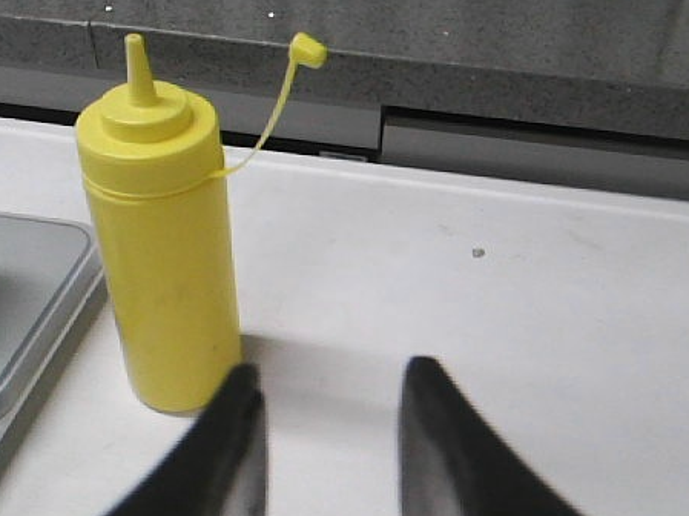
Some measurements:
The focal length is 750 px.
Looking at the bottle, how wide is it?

56 mm.

